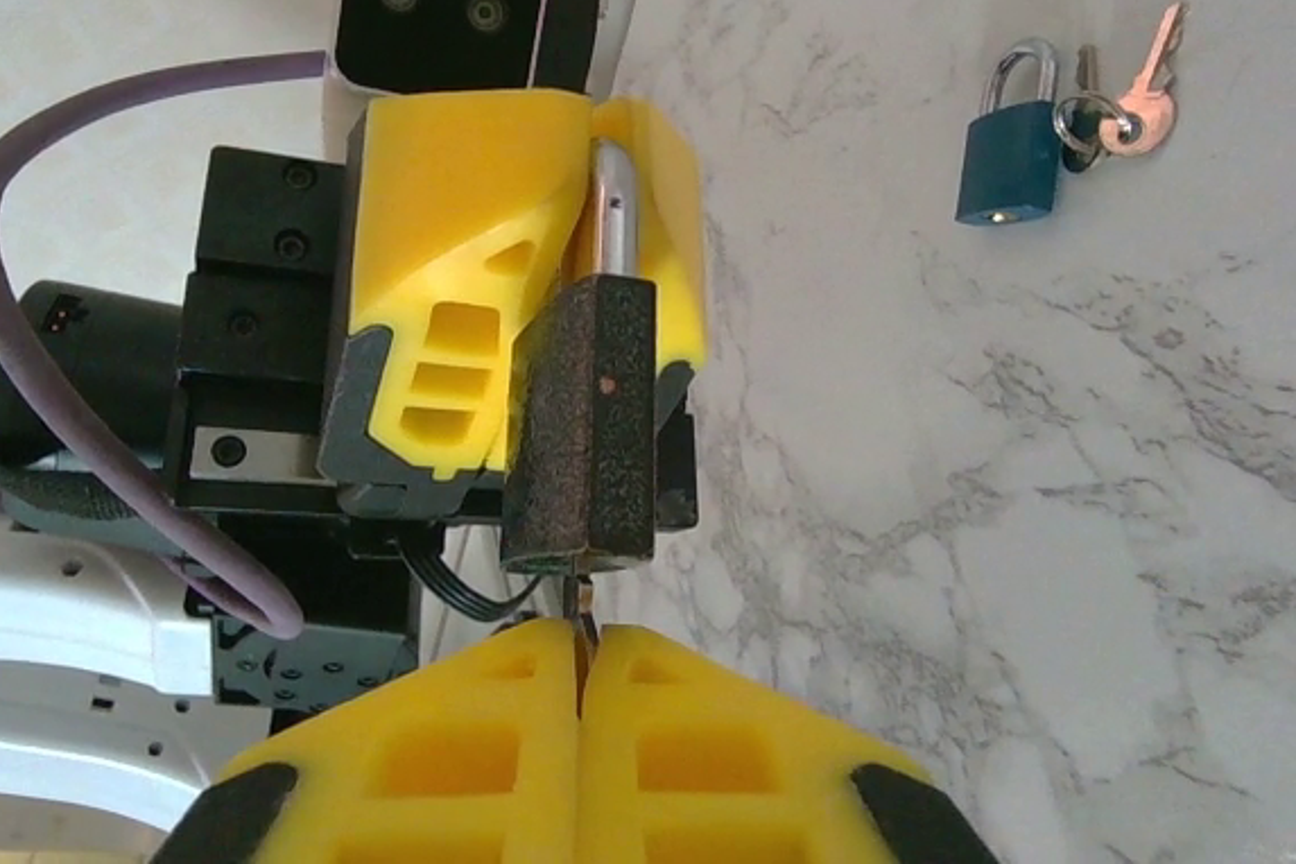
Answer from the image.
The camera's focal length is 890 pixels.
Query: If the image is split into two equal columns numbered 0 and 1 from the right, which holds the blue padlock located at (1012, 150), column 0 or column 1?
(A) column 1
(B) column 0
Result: B
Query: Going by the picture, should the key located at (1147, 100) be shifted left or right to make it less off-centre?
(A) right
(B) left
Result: B
